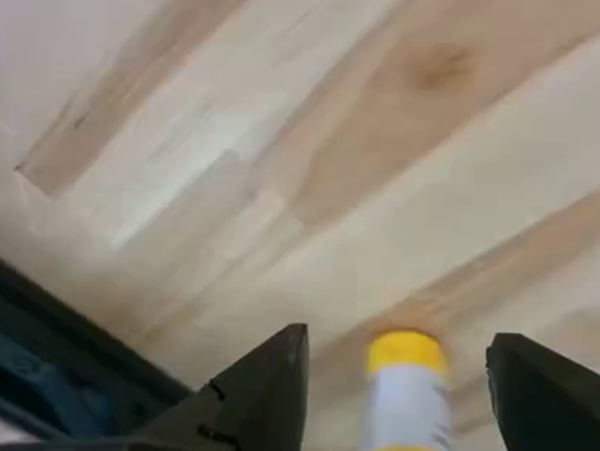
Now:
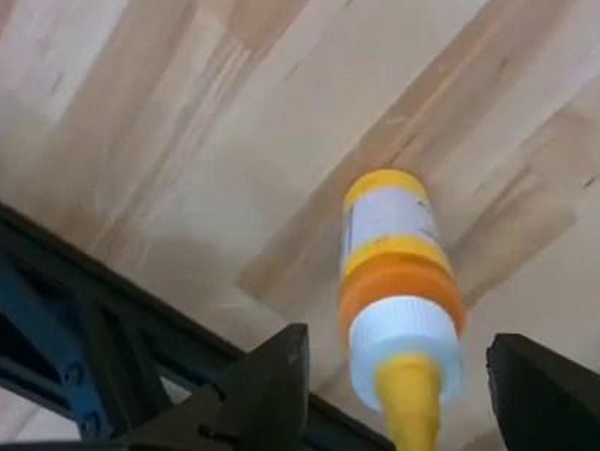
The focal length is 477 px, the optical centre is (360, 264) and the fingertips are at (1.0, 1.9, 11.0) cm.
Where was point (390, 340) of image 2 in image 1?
out of view
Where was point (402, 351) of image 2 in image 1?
out of view
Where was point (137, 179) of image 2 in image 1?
[178, 302]
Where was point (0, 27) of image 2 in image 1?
[79, 172]
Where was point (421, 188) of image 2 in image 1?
[441, 356]
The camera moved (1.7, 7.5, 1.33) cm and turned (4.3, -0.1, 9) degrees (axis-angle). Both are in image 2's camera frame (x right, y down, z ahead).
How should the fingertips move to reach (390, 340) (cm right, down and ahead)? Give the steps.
Same point in image 1: out of view, so can't triangulate
Estimated depth ~ 10.6 cm
Right of the camera = (x - centre x) * depth / focal length = (390 - 360) * 10.6 / 477 = 0.7 cm
Down from the camera = (y - centre y) * depth / focal length = (340 - 264) * 10.6 / 477 = 1.7 cm
From the fingertips = (right, down, depth) - fingertips = (0.7, 1.7, 10.6) - (1.0, 1.9, 11.0) = (-0.3, -0.2, -0.4) cm
Between the fingers? yes
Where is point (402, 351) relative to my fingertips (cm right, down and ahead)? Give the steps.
Same point in image 1: out of view, so can't triangulate
Estimated depth ~ 10.6 cm
Right of the camera = (x - centre x) * depth / focal length = (402 - 360) * 10.6 / 477 = 0.9 cm
Down from the camera = (y - centre y) * depth / focal length = (351 - 264) * 10.6 / 477 = 1.9 cm
From the fingertips = (right, down, depth) - fingertips = (0.9, 1.9, 10.6) - (1.0, 1.9, 11.0) = (-0.1, 0.0, -0.4) cm
Between the fingers? yes
